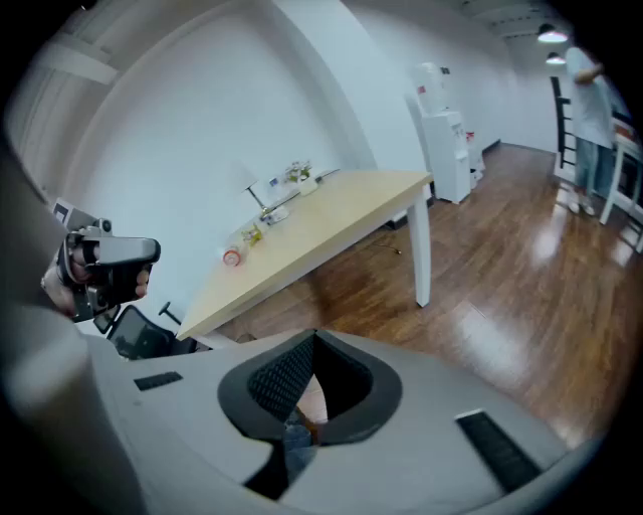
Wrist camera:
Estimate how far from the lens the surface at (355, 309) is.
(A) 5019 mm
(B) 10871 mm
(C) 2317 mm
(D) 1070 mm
D
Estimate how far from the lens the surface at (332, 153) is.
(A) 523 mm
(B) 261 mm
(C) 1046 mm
C
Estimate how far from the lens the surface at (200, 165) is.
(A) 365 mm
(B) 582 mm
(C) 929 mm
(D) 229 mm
C
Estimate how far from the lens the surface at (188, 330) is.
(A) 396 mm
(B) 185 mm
A
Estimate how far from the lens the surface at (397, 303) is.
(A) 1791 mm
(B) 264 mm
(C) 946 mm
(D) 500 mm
C
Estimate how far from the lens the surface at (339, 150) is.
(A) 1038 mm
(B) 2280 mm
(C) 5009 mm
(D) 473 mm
A
